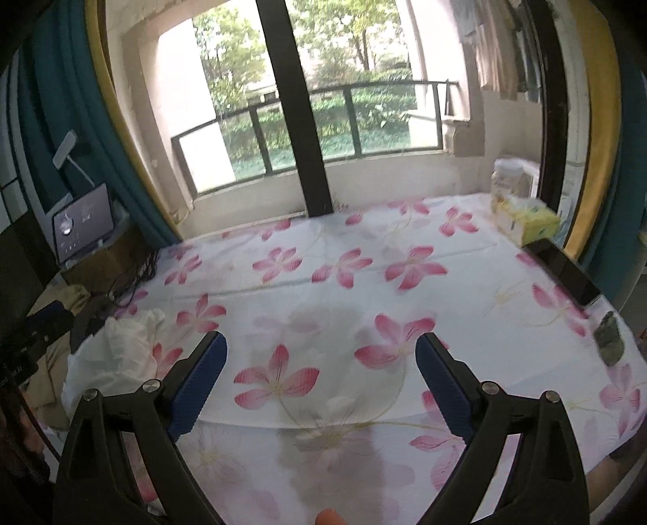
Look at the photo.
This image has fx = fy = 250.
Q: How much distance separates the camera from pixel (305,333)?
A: Estimated at 31.8 cm.
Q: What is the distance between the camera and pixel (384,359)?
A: 26.1 cm from the camera.
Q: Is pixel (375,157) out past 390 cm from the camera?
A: no
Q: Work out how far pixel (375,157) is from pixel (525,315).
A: roughly 166.9 cm
